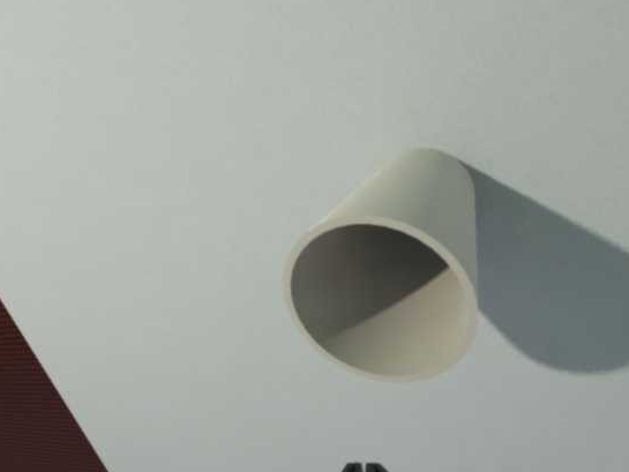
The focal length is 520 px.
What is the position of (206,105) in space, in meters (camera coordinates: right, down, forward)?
(-0.057, -0.069, 0.274)

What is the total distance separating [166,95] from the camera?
27.9 cm

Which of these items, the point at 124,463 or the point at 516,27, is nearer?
the point at 516,27

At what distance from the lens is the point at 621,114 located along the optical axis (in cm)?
20.9

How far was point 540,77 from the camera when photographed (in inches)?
8.37

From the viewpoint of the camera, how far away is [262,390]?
0.363 meters

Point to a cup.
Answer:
(390, 275)

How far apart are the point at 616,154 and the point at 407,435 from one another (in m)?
0.210

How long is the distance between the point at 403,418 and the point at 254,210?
0.526 feet

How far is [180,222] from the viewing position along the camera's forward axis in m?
0.318

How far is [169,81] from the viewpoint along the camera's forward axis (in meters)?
0.275

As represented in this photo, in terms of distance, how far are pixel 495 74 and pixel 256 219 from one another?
0.146m

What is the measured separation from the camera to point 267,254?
1.003ft

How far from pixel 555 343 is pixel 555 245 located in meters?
0.056

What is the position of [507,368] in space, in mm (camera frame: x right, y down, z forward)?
(104, 72, 283)

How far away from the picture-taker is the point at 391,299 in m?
0.222
